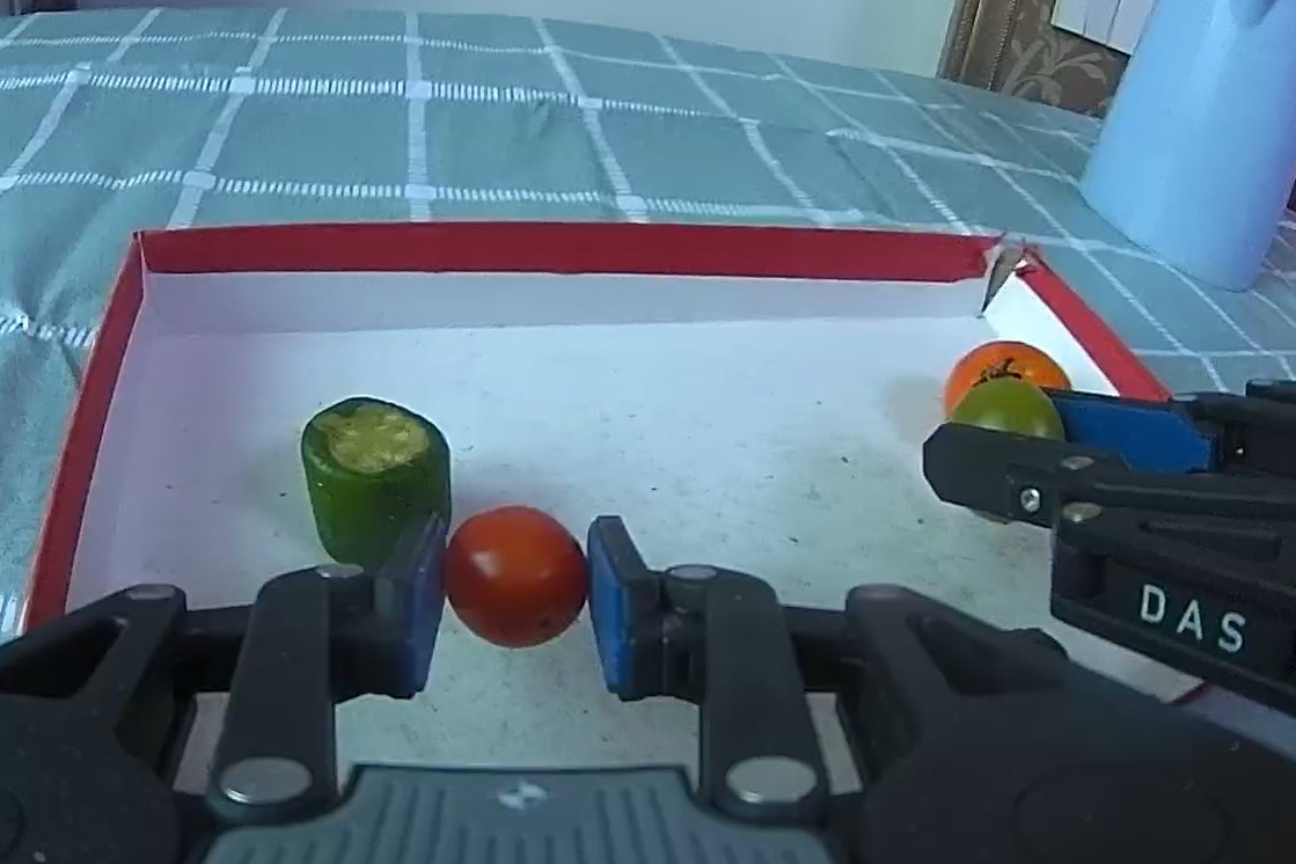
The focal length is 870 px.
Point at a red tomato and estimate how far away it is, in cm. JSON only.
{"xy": [517, 576], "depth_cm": 13.2}
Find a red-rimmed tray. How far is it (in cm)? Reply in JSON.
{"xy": [546, 248], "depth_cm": 26.4}
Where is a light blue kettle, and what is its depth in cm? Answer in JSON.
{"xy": [1212, 95], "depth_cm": 38.8}
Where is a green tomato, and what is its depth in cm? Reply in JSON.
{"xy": [1005, 410], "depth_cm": 19.2}
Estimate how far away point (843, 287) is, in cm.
29.5
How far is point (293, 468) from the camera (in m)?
0.209
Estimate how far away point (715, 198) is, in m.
0.381
